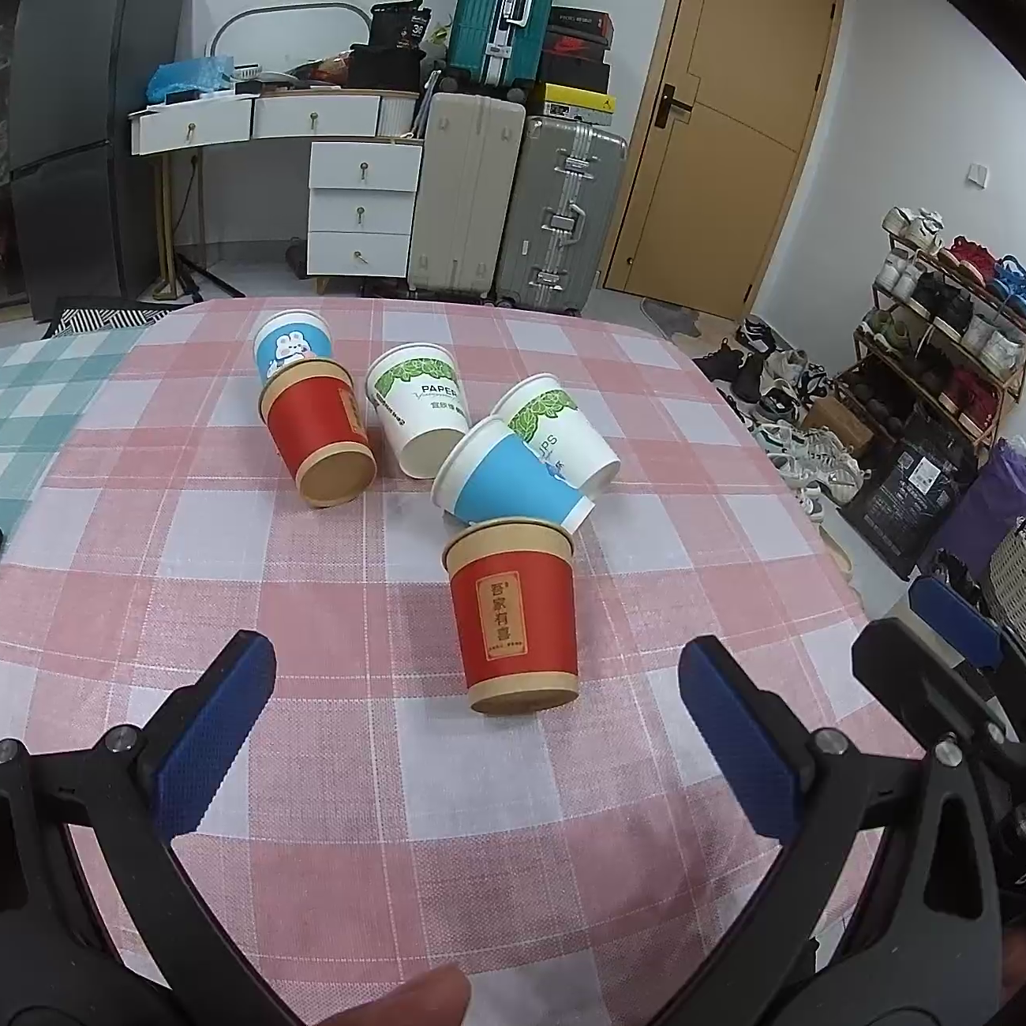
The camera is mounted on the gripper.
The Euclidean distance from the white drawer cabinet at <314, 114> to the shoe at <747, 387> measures 173.8 cm.
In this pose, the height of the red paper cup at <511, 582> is 7.0 cm.
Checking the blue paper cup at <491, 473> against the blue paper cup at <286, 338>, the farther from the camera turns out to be the blue paper cup at <286, 338>.
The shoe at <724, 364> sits 159.3 cm from the camera.
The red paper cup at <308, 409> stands 6.6 cm high.
